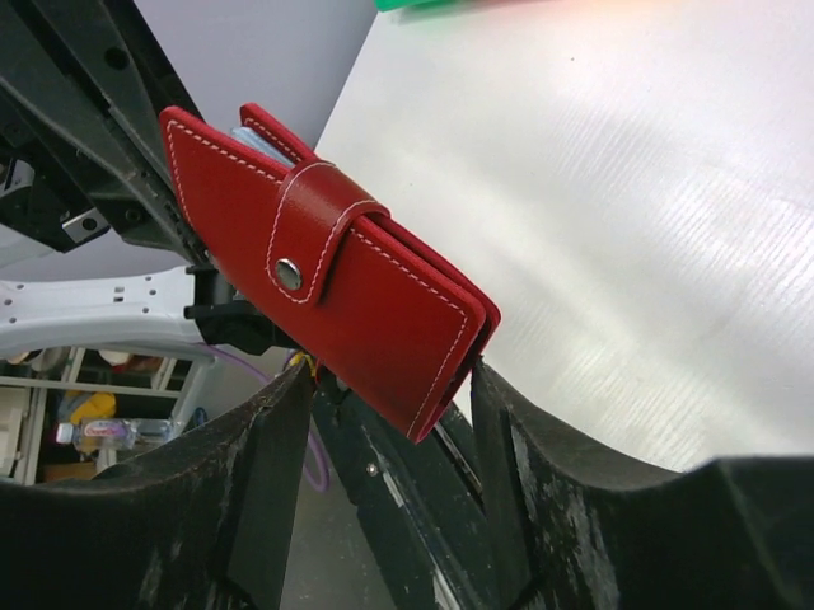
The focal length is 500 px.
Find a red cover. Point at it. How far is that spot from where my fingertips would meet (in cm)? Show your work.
Where the fingertips would meet: pixel (390, 373), depth ~ 14.9 cm
Red cover: pixel (379, 308), depth ~ 13.3 cm
Forward = object depth - fingertip depth = 13.3 - 14.9 = -1.6 cm
Right of the fingertips ~ -0.2 cm
Down from the fingertips ~ -2.0 cm
Straight-line distance = sqrt(forward**2 + right**2 + down**2) = sqrt((-1.6)**2 + (-0.2)**2 + (-2.0)**2) = 2.6 cm
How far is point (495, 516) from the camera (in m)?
0.099
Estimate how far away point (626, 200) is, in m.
0.316
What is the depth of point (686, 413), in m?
0.266
